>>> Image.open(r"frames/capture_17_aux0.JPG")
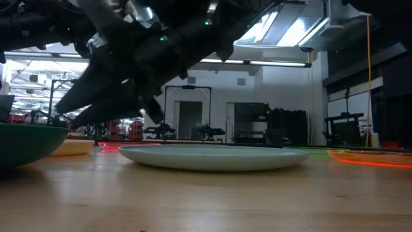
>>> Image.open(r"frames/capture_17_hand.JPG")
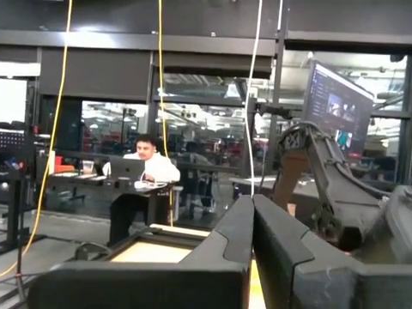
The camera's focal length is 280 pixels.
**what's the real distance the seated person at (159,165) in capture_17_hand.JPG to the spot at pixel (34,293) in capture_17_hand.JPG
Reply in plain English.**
About 262 cm, straight-line.

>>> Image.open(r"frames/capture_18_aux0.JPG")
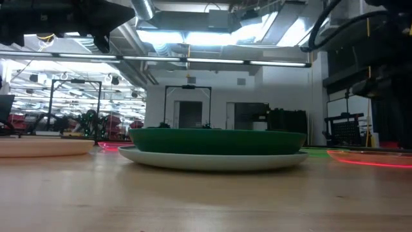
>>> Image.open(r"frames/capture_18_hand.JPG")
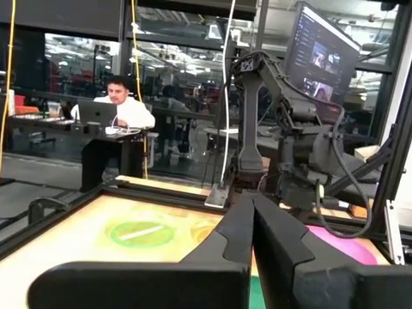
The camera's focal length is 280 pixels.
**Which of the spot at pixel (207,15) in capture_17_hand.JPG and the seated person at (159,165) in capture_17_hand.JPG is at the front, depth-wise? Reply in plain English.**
The seated person at (159,165) in capture_17_hand.JPG, I think.

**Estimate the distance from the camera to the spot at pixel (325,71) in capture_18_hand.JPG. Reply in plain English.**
116 cm from the camera.

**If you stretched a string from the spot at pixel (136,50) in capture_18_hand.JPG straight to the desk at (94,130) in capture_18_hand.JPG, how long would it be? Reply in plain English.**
Roughly 161 cm.

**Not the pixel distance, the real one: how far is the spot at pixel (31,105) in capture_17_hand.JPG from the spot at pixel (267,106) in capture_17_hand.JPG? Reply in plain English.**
Just about 327 cm.

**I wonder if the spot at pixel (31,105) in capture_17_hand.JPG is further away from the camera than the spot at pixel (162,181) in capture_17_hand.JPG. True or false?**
True

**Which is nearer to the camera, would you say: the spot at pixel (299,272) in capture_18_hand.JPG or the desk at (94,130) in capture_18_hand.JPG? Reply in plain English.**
The closer one is the spot at pixel (299,272) in capture_18_hand.JPG.

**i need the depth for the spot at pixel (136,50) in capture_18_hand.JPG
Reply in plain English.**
It's 333 cm away.

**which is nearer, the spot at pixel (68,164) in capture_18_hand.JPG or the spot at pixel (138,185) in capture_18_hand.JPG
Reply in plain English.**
The closer one is the spot at pixel (138,185) in capture_18_hand.JPG.

